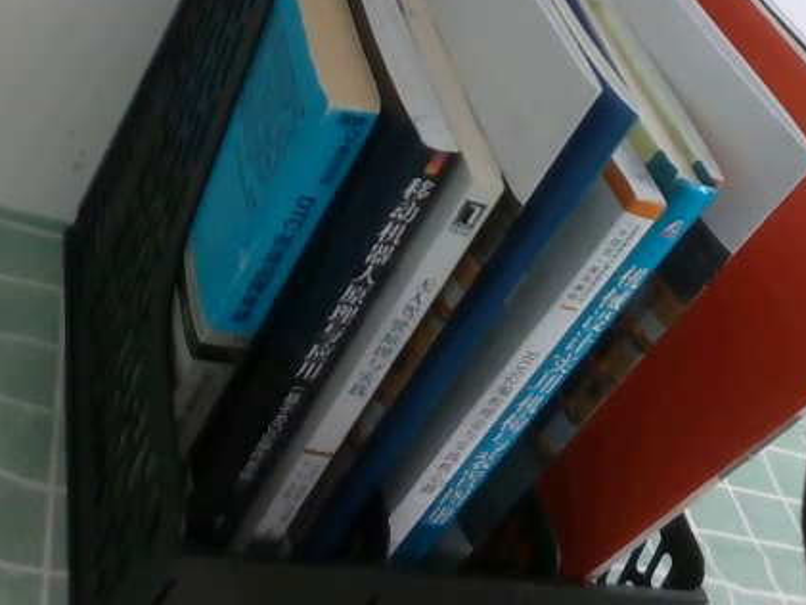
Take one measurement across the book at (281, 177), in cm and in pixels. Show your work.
True size: about 14.4 cm
Opposite edges: (221, 346), (345, 0)
Size in pixels = sqrt((345 - 221)^2 + (346 - 0)^2) = 368 px
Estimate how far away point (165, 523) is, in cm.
41.9
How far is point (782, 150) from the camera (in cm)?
43.0
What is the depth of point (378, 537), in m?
0.45
